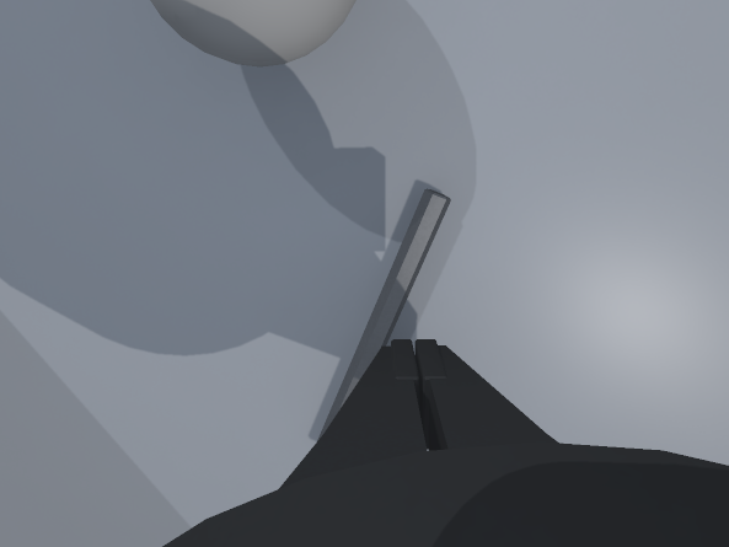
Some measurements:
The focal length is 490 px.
**How far does pixel 57,141 lie from the point of view of this shot (cm)? Answer in a sentence.**
That's 12.1 centimetres.

**If you measured from the camera, how much farther would pixel 489,373 be than pixel 366,55 (cm)? Answer in a sentence.**
Pixel 489,373 is 2.5 centimetres farther back.

**Estimate the distance that separates pixel 134,183 and pixel 369,42. Measure in cm. Tell me briefly.**
Looks like 6.7 centimetres.

**I need to know: is pixel 117,157 over 27 centimetres from the camera? Answer yes or no.**
No

**How far does the camera sit from pixel 225,186 (cm)? Answer in a sentence.**
I'd say 12.3 centimetres.

**Depth estimate for pixel 134,183, please. Measure in cm. Answer in a sentence.**
Pixel 134,183 sits about 12.4 centimetres away.

**Report the depth value at pixel 369,42. Measure in cm. Tell me briefly.**
Maybe 11.3 centimetres.

